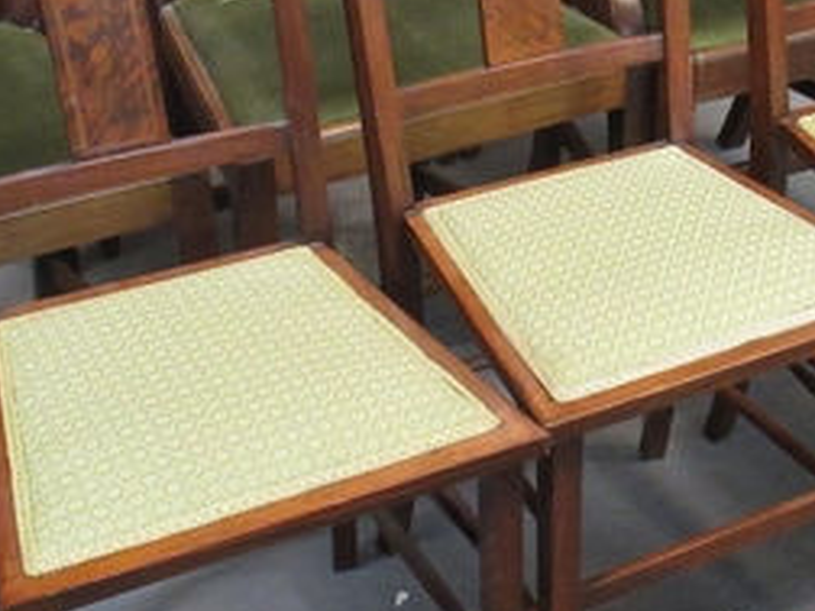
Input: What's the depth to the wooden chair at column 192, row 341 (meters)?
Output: 1.75 m
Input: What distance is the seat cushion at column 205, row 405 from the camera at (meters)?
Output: 1.67 m
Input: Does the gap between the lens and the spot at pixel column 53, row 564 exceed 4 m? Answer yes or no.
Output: no
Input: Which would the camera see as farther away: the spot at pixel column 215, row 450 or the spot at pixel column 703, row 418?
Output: the spot at pixel column 703, row 418
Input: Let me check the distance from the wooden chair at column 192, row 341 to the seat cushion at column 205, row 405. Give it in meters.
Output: 0.10 m
